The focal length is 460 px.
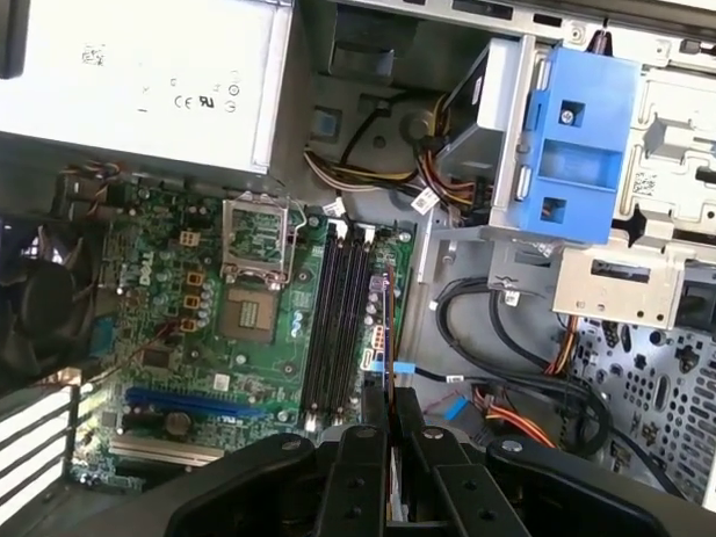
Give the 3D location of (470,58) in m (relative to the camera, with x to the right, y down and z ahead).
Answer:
(0.062, -0.115, 0.252)

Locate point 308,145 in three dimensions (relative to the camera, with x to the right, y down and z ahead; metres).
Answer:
(-0.039, -0.096, 0.361)

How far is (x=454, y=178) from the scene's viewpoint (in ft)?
1.131

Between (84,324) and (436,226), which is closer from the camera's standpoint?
(84,324)

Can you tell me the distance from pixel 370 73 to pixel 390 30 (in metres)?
0.021

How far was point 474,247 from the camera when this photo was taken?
375 millimetres

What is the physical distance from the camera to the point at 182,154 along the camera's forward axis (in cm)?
21.2

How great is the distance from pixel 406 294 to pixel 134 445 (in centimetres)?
24.7

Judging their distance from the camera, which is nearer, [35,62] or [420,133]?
[35,62]

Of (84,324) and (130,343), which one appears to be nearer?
(84,324)

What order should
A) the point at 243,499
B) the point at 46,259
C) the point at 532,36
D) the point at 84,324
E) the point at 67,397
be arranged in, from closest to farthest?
the point at 243,499 < the point at 532,36 < the point at 46,259 < the point at 84,324 < the point at 67,397

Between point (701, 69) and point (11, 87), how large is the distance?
317mm

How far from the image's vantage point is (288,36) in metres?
0.210

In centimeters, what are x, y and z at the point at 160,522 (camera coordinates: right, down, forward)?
(-3.4, 4.4, 7.8)

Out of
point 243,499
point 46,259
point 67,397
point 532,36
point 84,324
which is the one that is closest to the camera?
point 243,499

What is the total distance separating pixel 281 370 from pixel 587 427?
0.770 feet

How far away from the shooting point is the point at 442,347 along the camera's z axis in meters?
0.383

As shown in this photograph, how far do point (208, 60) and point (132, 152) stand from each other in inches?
2.15

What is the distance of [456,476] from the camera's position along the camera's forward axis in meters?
0.093

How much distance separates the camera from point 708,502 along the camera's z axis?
231 mm

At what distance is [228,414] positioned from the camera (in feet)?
1.188

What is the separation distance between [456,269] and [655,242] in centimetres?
17.3

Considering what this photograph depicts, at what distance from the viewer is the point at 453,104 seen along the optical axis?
11.19 inches
